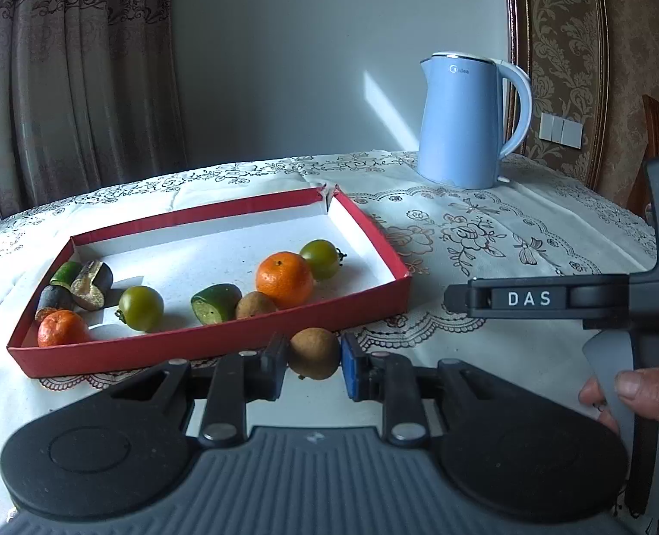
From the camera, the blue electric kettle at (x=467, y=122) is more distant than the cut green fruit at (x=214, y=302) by 10 in.
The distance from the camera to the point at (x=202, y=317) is 8 in.
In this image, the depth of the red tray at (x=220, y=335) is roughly 7 in.
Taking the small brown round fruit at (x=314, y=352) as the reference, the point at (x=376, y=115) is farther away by 35 in.
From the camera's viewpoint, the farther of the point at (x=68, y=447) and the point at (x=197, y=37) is the point at (x=197, y=37).
